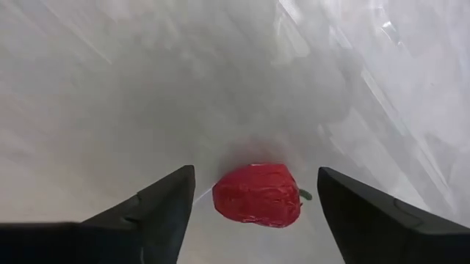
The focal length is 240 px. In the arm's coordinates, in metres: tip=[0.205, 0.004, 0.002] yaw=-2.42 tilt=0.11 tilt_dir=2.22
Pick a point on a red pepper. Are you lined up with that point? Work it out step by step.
Red pepper: at (256, 194)
Where the gripper would land: (258, 173)
Offset right in the picture ~ -0.001 m
Offset up in the picture ~ -0.007 m
Picture right, in the arm's axes = (cos(yaw), sin(yaw)) = (cos(-2.42), sin(-2.42)) = (-0.751, -0.661)
Picture up, in the arm's axes = (-sin(yaw), cos(yaw)) = (0.661, -0.751)
Move = offset right * picture right + offset up * picture up = -0.001 * (-0.751, -0.661) + (-0.007) * (0.661, -0.751) = (-0.004, 0.006) m
Goal = tip + move = (0.205, 0.004) + (-0.004, 0.006) = (0.201, 0.010) m
Length of the move = sqrt((-0.004)**2 + 0.006**2) = 0.007 m
Lined up (within 0.02 m)? 0.007 < 0.02, so yes
